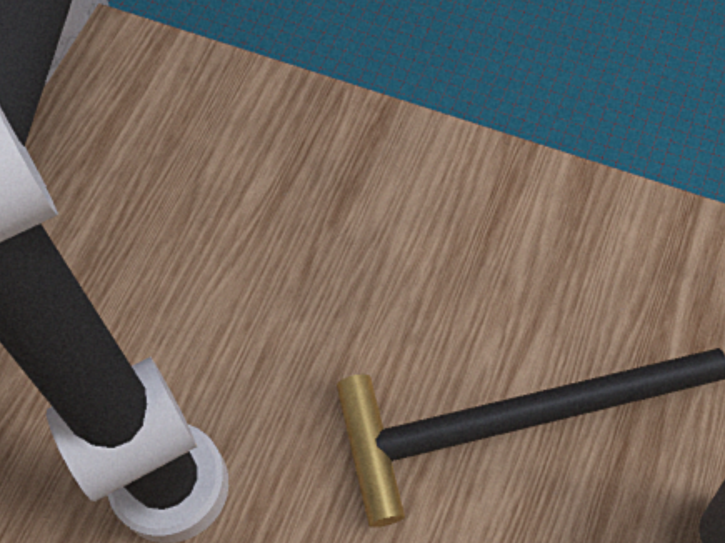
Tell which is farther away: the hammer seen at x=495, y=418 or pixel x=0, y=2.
the hammer seen at x=495, y=418
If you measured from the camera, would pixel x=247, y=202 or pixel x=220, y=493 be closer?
pixel x=220, y=493
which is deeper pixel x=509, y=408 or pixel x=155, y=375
pixel x=509, y=408
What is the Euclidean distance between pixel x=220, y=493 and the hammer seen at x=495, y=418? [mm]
207 mm
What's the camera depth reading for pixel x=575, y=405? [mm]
776 mm
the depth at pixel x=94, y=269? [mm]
869 mm
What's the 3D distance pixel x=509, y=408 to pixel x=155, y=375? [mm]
274 mm
